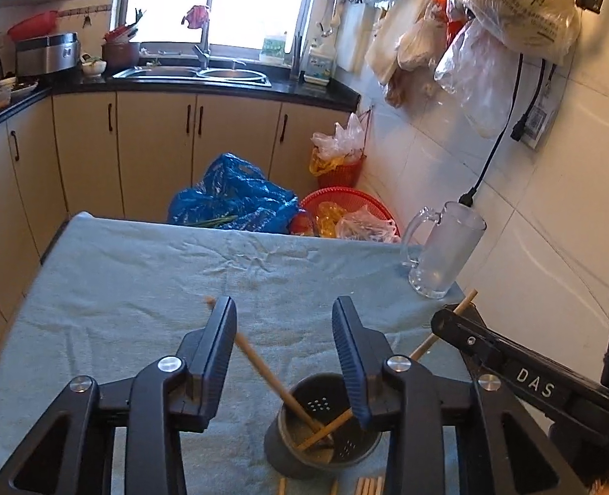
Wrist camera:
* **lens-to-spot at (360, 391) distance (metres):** 0.081
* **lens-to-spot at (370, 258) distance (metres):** 0.543
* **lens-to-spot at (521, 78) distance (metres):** 0.454
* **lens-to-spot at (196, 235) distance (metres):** 0.477
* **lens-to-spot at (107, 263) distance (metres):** 0.379
